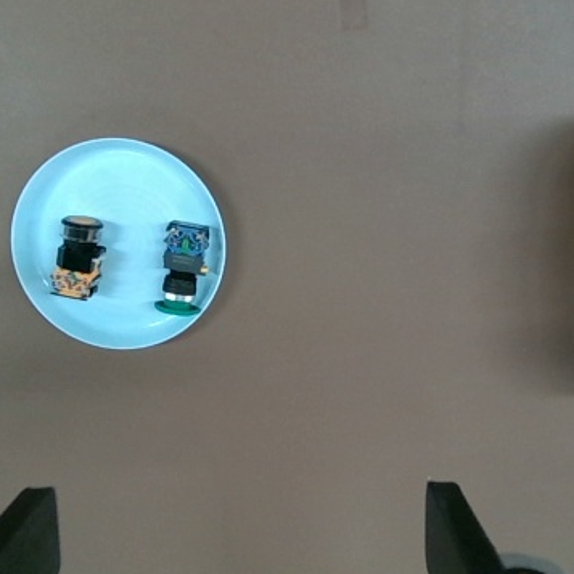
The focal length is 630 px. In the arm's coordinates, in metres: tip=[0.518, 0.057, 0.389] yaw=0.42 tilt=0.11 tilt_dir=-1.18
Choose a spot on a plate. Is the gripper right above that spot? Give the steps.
Plate: pixel (127, 182)
Spot straight below the gripper: (274, 241)
Offset right in the picture ≈ -0.126 m
Offset up in the picture ≈ 0.055 m
Picture right, in the arm's axes = (cos(yaw), sin(yaw)) = (cos(0.42), sin(0.42)) = (0.913, 0.408)
Picture up, in the arm's axes = (-sin(yaw), cos(yaw)) = (-0.408, 0.913)
Move = offset right × picture right + offset up × picture up = -0.126 × (0.913, 0.408) + 0.055 × (-0.408, 0.913) = (-0.137, -0.001) m
Goal = tip + move = (0.518, 0.057) + (-0.137, -0.001) = (0.381, 0.056) m
Distance to move = √((-0.137)² + (-0.001)²) = 0.137 m
Lined up (within 0.02 m)? 0.137 ≥ 0.02, so no
